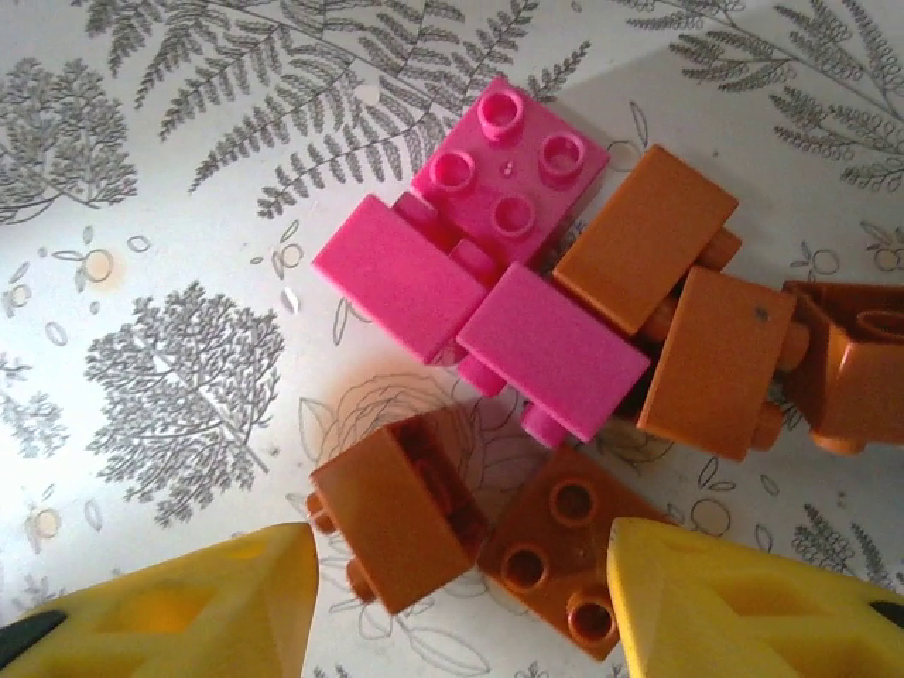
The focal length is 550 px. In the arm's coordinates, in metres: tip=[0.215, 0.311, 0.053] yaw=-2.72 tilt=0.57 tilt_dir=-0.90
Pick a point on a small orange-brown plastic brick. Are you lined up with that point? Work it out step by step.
Small orange-brown plastic brick: at (544, 551)
Where the gripper would land: (473, 530)
Error right in the picture ~ 0.014 m
Error up in the picture ~ -0.004 m
Picture right, in the arm's axes = (cos(yaw), sin(yaw)) = (cos(-2.72), sin(-2.72)) = (-0.912, -0.409)
Picture up, in the arm's axes = (-sin(yaw), cos(yaw)) = (0.409, -0.912)
Move = error right * picture right + error up * picture up = 0.014 * (-0.912, -0.409) + (-0.004) * (0.409, -0.912) = (-0.014, -0.002) m
New position = tip + move = (0.215, 0.311) + (-0.014, -0.002) = (0.201, 0.309) m
Length of the move = sqrt((-0.014)**2 + (-0.002)**2) = 0.014 m
Lined up (within 0.02 m)? 0.014 < 0.02, so yes
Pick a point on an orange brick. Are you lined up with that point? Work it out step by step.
Orange brick: at (660, 225)
Where the gripper would land: (473, 530)
Error right in the picture ~ 0.037 m
Error up in the picture ~ 0.057 m
Picture right, in the arm's axes = (cos(yaw), sin(yaw)) = (cos(-2.72), sin(-2.72)) = (-0.912, -0.409)
Picture up, in the arm's axes = (-sin(yaw), cos(yaw)) = (0.409, -0.912)
Move = error right * picture right + error up * picture up = 0.037 * (-0.912, -0.409) + 0.057 * (0.409, -0.912) = (-0.010, -0.067) m
New position = tip + move = (0.215, 0.311) + (-0.010, -0.067) = (0.205, 0.244) m
Length of the move = sqrt((-0.010)**2 + (-0.067)**2) = 0.068 m
Lined up (within 0.02 m)? 0.068 >= 0.02, so no
